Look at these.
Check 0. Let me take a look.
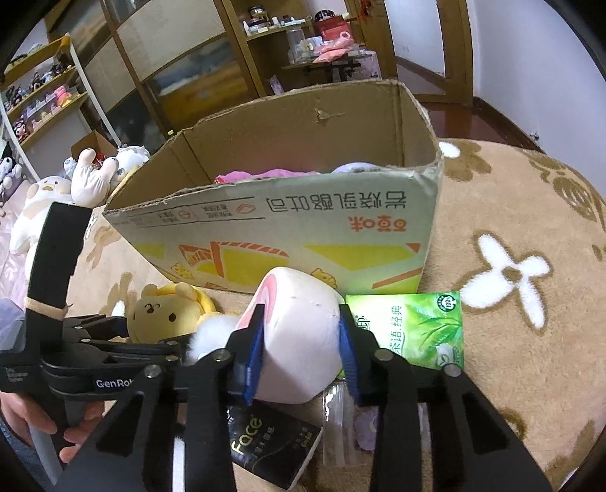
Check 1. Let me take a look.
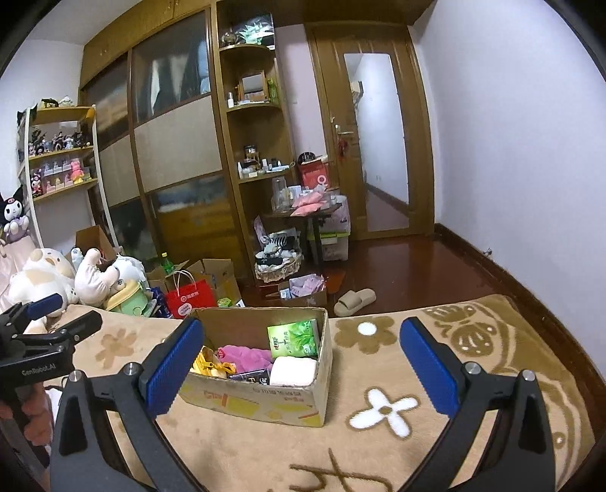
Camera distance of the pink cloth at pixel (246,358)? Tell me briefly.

I'd say 34.9 cm.

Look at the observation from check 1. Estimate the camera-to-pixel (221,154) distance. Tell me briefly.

That's 120.1 cm.

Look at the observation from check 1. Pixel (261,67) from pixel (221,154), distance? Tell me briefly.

Straight line: 68.6 cm.

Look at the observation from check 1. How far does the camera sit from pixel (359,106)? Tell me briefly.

The depth is 160.3 cm.

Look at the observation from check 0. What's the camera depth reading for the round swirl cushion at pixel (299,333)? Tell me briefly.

That's 9.6 cm.

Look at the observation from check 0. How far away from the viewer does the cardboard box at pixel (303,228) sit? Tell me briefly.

It's roughly 10.5 cm from the lens.

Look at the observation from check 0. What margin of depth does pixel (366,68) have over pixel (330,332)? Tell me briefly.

Pixel (366,68) is farther by 86.0 cm.

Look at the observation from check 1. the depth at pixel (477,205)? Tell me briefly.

Estimated at 123.6 cm.

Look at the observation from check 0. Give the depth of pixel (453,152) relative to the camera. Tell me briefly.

That's 22.5 cm.

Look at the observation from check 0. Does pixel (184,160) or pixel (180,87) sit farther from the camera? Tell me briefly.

Pixel (180,87), I'd say.

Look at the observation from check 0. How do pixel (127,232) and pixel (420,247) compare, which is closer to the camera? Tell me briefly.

Pixel (420,247) is closer.

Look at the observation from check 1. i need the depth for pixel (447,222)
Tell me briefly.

Close to 172.8 cm.

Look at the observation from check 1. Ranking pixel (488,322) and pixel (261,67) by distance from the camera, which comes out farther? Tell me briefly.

Pixel (261,67) is further away.

